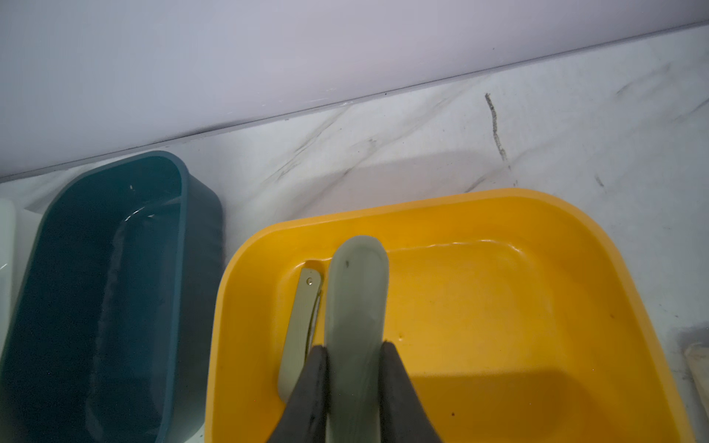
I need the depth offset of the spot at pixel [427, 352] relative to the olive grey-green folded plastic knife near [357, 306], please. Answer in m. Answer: 0.102
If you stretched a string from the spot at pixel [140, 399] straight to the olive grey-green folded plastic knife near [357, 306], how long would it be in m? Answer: 0.279
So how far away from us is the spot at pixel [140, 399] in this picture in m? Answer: 0.235
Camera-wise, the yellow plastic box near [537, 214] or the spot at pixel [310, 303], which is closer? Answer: yellow plastic box near [537, 214]
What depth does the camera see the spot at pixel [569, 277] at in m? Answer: 0.162
